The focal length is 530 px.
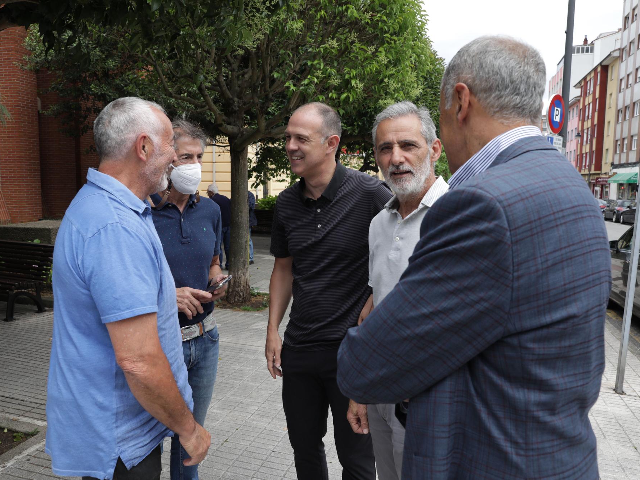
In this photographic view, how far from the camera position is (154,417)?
72.7 inches

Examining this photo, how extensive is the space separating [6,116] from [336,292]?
40.2ft

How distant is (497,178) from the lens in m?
1.14

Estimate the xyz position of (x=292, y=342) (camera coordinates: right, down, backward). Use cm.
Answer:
(-15, 54, -276)

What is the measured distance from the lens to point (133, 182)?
1907 millimetres

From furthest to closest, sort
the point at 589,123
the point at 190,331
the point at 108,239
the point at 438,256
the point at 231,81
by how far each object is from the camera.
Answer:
the point at 589,123 > the point at 231,81 > the point at 190,331 > the point at 108,239 > the point at 438,256

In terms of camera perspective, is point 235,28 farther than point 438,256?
Yes

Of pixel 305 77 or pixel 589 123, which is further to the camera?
pixel 589 123

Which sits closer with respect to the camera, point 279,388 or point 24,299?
point 279,388

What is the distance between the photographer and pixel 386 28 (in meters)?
7.28

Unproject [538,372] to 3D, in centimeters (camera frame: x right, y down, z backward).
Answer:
(47, 29, -114)

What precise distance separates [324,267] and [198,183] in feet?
2.85

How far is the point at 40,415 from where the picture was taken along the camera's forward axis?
450cm

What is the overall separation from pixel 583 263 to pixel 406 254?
1.13 meters

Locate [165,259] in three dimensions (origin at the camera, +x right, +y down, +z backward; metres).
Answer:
(-0.57, 0.07, -1.92)

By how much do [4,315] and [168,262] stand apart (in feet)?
21.3

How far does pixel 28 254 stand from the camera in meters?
8.48

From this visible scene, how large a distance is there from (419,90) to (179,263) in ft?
29.6

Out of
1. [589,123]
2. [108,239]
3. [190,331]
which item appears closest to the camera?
[108,239]

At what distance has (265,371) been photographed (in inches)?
224

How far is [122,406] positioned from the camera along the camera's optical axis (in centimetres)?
181

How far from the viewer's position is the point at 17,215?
16.6 m

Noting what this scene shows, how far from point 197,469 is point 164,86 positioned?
5.90 m
